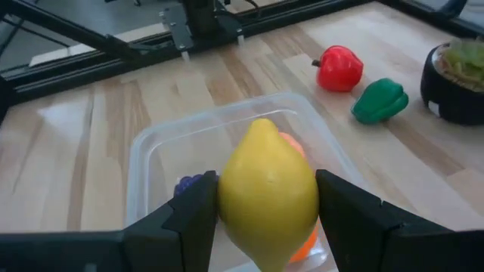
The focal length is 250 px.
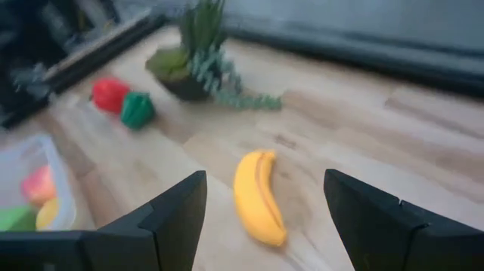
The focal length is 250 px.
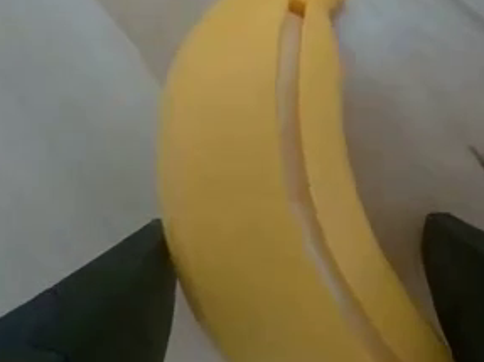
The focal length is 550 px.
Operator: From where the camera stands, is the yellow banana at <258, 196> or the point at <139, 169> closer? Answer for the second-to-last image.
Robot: The yellow banana at <258, 196> is nearer the lens.
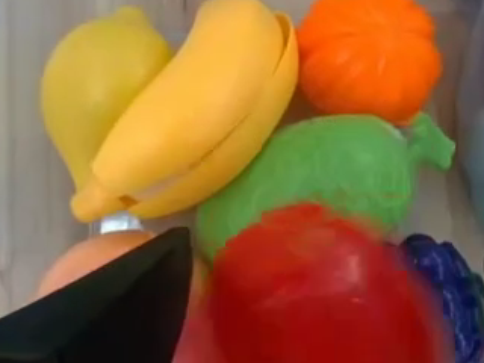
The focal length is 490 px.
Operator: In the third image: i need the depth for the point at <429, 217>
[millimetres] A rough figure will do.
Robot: About 106 mm.
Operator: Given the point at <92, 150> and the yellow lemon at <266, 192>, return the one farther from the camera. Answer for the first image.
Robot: It's the point at <92, 150>.
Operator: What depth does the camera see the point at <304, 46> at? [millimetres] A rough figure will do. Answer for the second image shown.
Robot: The point at <304, 46> sits about 364 mm away.
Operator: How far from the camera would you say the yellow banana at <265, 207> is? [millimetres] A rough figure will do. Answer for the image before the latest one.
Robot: Estimated at 86 mm.
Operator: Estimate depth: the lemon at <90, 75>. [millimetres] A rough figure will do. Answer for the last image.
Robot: About 145 mm from the camera.
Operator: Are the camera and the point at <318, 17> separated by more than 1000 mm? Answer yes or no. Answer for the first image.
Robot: no
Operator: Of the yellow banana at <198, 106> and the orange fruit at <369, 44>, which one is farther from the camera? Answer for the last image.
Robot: The orange fruit, I'd say.
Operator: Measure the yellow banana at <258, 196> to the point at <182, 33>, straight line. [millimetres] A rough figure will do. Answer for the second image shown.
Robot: 247 mm or so.
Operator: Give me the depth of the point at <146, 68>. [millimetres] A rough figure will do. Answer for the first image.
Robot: The camera is 441 mm from the point at <146, 68>.
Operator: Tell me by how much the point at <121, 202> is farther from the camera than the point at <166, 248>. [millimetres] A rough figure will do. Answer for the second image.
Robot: Close to 222 mm.
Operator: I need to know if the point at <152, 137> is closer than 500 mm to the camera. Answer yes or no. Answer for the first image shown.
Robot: yes
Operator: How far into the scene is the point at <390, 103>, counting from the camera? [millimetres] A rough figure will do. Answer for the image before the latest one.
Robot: I'd estimate 106 mm.
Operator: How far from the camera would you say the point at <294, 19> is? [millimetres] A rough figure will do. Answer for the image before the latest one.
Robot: It's 91 mm away.
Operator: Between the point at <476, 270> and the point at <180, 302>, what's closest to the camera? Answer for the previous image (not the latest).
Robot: Should be the point at <476, 270>.
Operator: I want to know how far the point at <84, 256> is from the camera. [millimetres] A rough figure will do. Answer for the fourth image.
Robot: Somewhere near 139 mm.
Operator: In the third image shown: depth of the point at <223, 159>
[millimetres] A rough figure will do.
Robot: The depth is 88 mm.
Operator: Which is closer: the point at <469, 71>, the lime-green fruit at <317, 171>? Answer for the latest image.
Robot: Pretty sure it's the lime-green fruit at <317, 171>.
